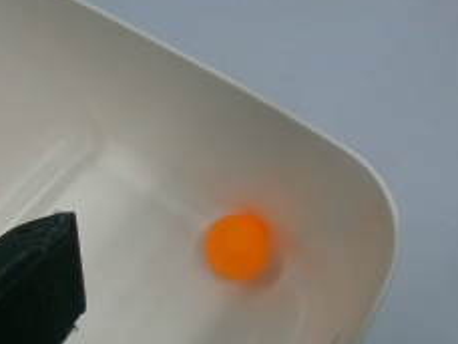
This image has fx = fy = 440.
the white plastic bin camera range: 251 millimeters
the orange ball camera range: 263 millimeters
object width the orange ball: 40 millimeters
